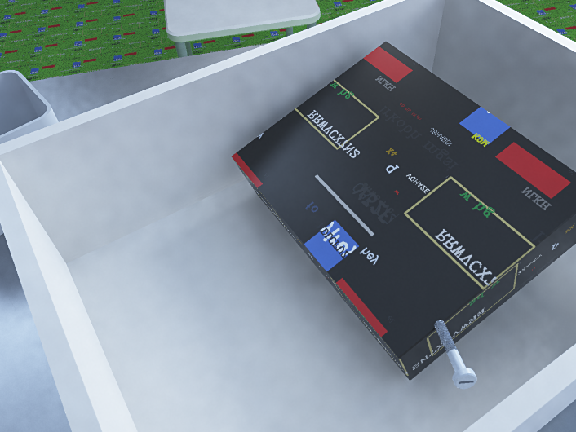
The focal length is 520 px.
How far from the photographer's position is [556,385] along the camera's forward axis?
21.9cm

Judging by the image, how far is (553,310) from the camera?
37.0cm

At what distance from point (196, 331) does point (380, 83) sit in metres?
0.231

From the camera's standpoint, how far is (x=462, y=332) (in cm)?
33.5

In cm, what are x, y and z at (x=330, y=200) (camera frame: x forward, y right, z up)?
(36.1, 2.9, 1.1)

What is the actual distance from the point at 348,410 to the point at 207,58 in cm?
42.8

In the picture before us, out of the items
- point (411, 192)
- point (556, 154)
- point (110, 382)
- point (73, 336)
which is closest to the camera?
point (73, 336)

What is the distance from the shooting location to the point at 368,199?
35.2cm

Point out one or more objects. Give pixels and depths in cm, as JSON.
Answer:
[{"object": "box", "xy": [415, 201], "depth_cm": 34.0}, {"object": "bolt", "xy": [461, 373], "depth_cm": 26.0}]

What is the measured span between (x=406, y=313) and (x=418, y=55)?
0.282 m

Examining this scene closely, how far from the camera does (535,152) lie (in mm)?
331

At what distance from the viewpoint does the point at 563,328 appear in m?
0.361

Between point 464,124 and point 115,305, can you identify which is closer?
point 464,124

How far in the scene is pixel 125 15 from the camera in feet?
7.939

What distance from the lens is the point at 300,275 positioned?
1.310ft

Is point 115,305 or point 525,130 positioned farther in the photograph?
point 525,130

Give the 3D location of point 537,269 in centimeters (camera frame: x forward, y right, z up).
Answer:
(33.8, 16.3, -3.5)

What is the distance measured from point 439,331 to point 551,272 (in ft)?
0.505
